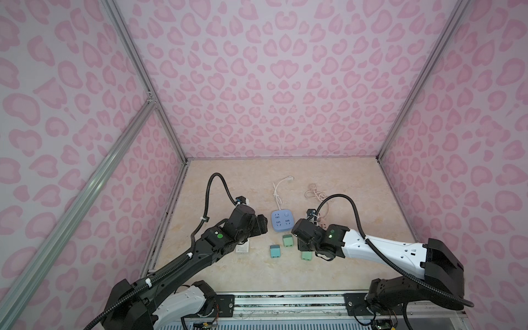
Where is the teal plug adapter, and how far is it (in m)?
(275, 250), 0.862 m
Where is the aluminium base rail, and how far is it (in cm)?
(307, 308), 75.4 cm
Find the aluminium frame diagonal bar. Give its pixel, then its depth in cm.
(62, 225), 53.2 cm
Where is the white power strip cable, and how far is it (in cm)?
(289, 178), 111.2 cm
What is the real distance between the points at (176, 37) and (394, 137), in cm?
113.3
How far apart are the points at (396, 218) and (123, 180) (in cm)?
119.5
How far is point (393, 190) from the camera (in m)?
1.137
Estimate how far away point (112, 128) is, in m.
0.740
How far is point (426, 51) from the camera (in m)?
0.823
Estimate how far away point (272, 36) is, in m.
0.794
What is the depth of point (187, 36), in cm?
79.4
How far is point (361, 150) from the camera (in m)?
1.235
